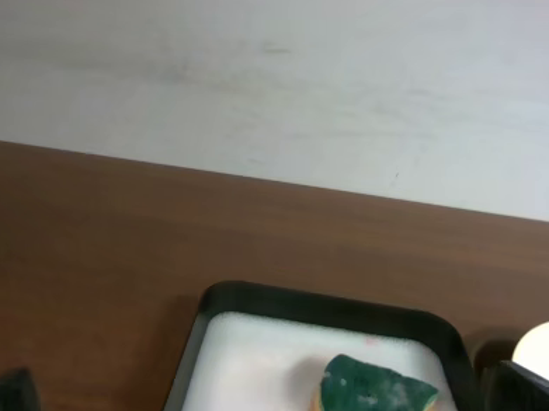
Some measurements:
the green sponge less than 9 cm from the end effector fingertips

no

